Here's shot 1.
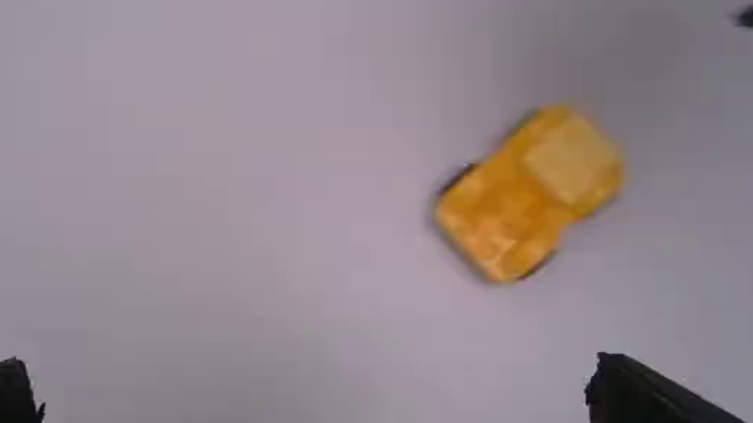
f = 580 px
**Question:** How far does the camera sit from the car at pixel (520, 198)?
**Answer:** ~289 millimetres

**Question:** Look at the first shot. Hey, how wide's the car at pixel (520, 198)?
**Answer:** ~52 millimetres

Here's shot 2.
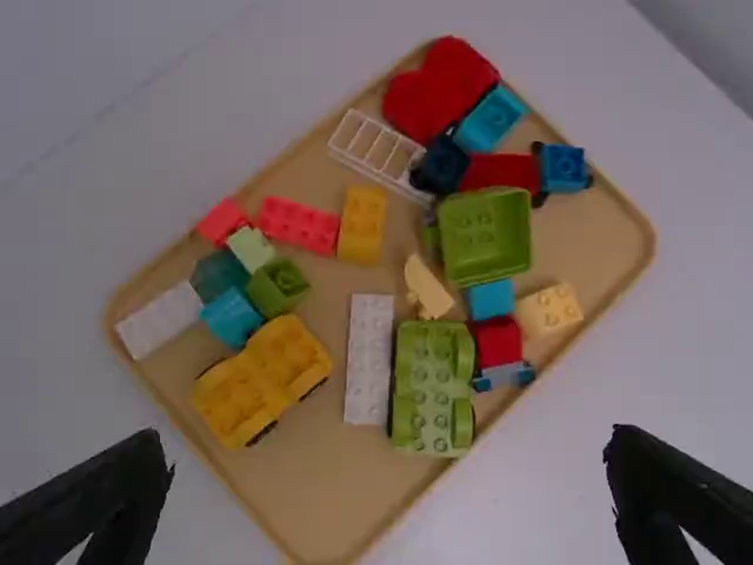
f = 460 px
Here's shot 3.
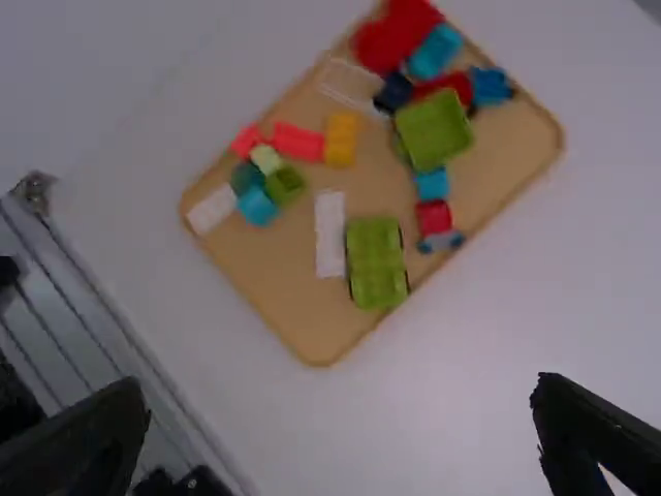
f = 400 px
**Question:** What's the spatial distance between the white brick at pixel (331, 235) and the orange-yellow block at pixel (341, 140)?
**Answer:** ~105 millimetres

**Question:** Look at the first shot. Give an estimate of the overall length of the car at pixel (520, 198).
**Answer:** ~93 millimetres

